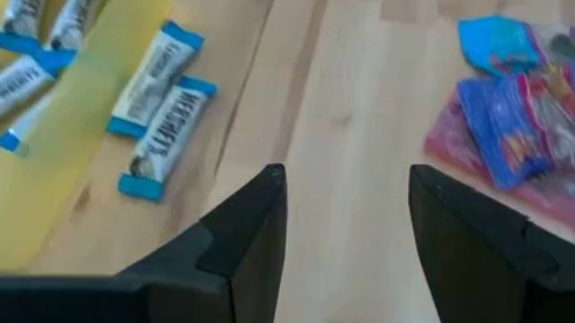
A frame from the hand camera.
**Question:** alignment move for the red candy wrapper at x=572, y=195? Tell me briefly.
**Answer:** Just 5.8 inches to the right and 3.4 inches down.

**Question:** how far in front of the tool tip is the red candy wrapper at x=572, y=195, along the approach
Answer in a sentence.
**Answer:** It's 5.4 inches.

